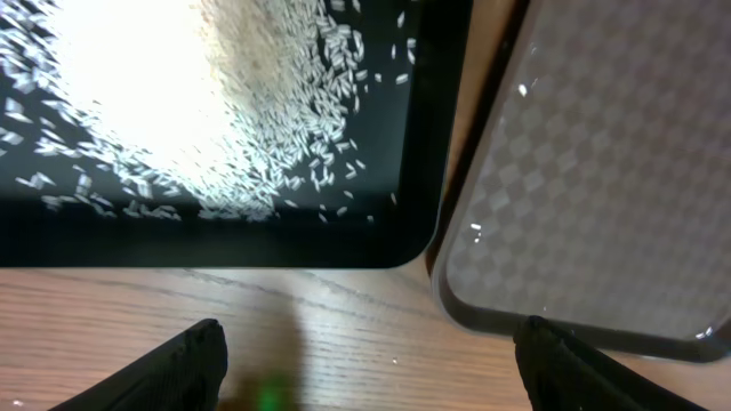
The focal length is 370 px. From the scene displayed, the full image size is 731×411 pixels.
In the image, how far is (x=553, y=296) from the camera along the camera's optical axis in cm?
26.6

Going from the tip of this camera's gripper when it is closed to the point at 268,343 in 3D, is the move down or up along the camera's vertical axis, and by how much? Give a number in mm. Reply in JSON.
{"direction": "down", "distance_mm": 54}

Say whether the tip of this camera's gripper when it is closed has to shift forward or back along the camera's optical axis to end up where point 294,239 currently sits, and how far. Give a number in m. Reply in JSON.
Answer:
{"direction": "forward", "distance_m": 0.112}

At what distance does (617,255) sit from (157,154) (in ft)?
0.996

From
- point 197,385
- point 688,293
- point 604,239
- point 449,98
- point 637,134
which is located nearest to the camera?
point 197,385

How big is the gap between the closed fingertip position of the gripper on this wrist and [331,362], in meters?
0.173

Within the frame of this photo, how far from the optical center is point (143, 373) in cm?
6.7

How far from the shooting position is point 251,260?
7.43 inches

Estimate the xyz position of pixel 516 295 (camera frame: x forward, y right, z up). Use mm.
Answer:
(259, 104, -62)

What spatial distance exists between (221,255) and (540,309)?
22.1cm

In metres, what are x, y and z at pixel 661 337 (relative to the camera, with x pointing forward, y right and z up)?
(0.303, 0.243, -0.108)

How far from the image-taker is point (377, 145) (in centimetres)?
20.7

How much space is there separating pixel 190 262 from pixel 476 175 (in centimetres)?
16.6

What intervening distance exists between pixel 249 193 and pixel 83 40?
100mm

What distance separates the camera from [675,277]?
0.931 feet

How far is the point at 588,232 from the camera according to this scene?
254 mm

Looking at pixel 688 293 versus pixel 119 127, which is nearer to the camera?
pixel 119 127

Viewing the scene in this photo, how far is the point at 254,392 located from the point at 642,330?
302mm

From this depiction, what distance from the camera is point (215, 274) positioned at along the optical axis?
21.6 centimetres

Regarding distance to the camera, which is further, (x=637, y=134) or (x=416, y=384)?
(x=416, y=384)

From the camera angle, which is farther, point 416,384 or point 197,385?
point 416,384

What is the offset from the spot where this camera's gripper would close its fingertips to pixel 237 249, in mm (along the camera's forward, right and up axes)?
(99, -68, 11)

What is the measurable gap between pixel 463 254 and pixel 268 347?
139 mm

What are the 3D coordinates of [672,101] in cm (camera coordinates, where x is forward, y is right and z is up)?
(23.4, 19.4, 6.7)

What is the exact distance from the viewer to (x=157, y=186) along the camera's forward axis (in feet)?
0.626

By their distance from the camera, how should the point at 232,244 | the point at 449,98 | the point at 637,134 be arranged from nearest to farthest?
the point at 449,98 → the point at 232,244 → the point at 637,134

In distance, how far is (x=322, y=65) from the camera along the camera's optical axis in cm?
18.8
